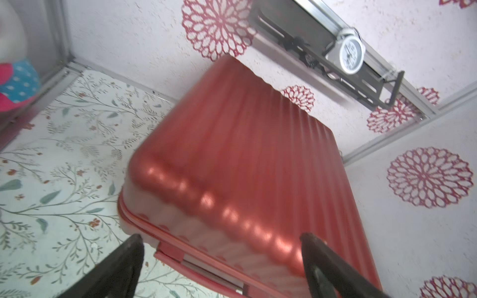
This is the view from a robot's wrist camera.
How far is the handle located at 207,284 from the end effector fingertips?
275 millimeters
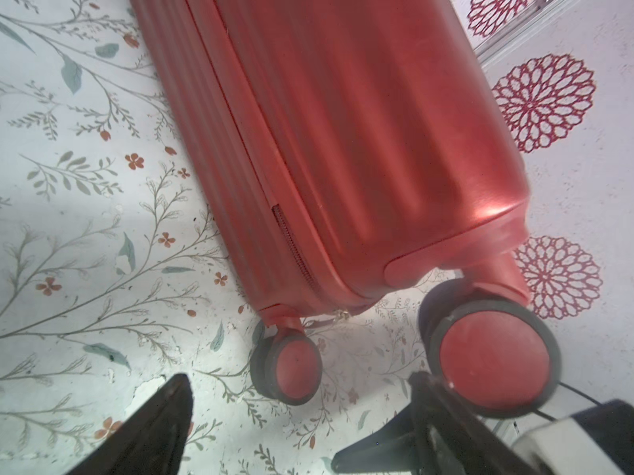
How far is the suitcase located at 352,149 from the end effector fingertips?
110 millimeters
